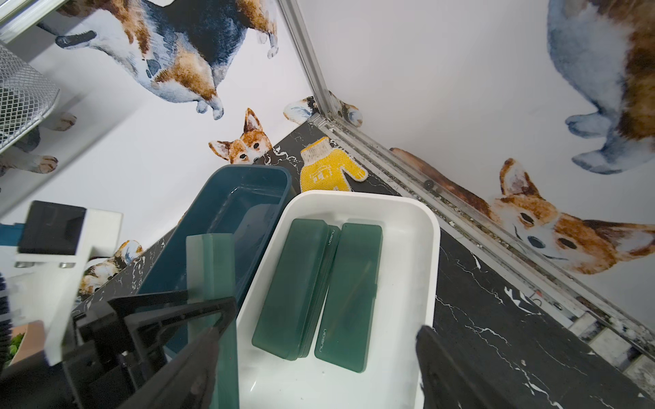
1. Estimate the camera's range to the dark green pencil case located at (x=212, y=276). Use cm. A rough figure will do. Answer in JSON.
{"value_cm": 20}
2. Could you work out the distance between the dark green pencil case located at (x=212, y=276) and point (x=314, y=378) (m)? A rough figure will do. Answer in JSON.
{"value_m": 0.22}
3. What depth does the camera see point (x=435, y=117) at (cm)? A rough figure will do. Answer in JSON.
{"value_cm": 36}
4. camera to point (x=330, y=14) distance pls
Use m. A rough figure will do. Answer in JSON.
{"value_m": 0.43}
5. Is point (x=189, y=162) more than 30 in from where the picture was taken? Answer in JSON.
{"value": false}
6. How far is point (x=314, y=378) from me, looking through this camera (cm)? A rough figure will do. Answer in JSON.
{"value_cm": 32}
